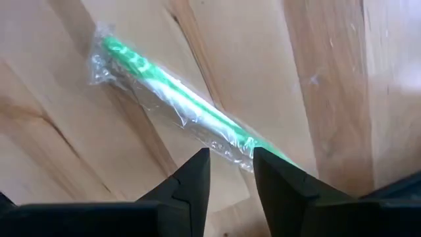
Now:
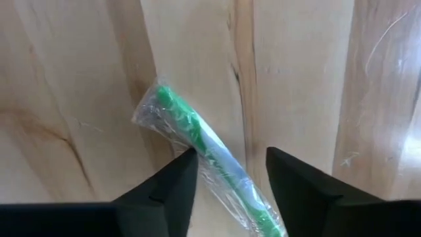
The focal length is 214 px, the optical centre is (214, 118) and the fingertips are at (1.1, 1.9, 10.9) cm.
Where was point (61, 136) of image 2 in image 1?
[37, 114]
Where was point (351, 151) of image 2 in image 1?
[314, 68]
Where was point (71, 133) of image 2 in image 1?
[43, 107]
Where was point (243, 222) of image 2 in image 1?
[229, 155]
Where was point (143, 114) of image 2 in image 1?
[99, 73]
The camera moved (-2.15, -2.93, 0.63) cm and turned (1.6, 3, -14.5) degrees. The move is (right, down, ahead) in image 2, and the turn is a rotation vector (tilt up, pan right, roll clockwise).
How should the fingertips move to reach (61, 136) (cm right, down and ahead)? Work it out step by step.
Match in image 1: (37, 114)
Lens distortion: small
With the camera's turn undone = (37, 114) rotated by (-1.6, -3, 14.5) degrees = (24, 72)
Shift in y = 72 - 136 = -64 px
Pixels from centre = 72 - 118 = -46 px
Depth = (focal length × move down - pixels from centre × move ahead) / shift = (214 × (-2.93) - (-46) × 0.63) / (-64) = (-627.02 - (-28.98)) / (-64) = -598.04 / (-64) = 9.3 cm
Right of the camera = (x - centre x) × depth / focal length = (61 - 214) × 9.3 / 214 = -6.6 cm
Down from the camera = (y - centre y) × depth / focal length = (136 - 118) × 9.3 / 214 = 0.8 cm
Offset = (right, down, depth) - fingertips = (-6.6, 0.8, 9.3) - (1.1, 1.9, 10.9) = (-7.7, -1.1, -1.6) cm
Between the fingers? no
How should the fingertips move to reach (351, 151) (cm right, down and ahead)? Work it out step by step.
Match in image 1: (314, 68)
Lens distortion: small
With the camera's turn undone = (314, 68) rotated by (-1.6, -3, 14.5) degrees = (309, 100)
Shift in y = 100 - 151 = -51 px
Pixels from centre = 100 - 118 = -18 px
Depth = (focal length × move down - pixels from centre × move ahead) / shift = (214 × (-2.93) - (-18) × 0.63) / (-51) = (-627.02 - (-11.34)) / (-51) = -615.68 / (-51) = 12.1 cm
Right of the camera = (x - centre x) × depth / focal length = (351 - 214) × 12.1 / 214 = 7.7 cm
Down from the camera = (y - centre y) × depth / focal length = (151 - 118) × 12.1 / 214 = 1.9 cm
Offset = (right, down, depth) - fingertips = (7.7, 1.9, 12.1) - (1.1, 1.9, 10.9) = (6.6, 0.0, 1.2) cm
Between the fingers? no
